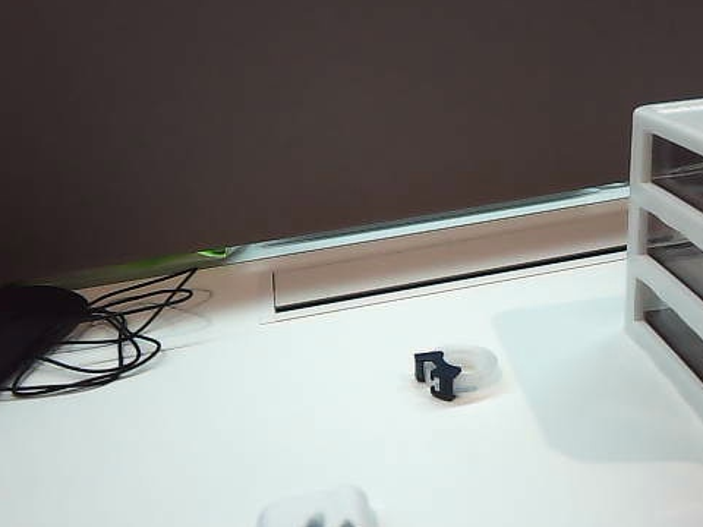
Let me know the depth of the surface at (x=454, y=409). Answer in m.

0.413 metres

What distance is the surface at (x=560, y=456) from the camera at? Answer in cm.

36.0 centimetres

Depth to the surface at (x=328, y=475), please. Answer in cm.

37.3 centimetres

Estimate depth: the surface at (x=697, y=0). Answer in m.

0.635 metres

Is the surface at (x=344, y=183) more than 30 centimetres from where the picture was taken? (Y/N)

Y

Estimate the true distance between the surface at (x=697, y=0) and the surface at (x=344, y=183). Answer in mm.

388 millimetres

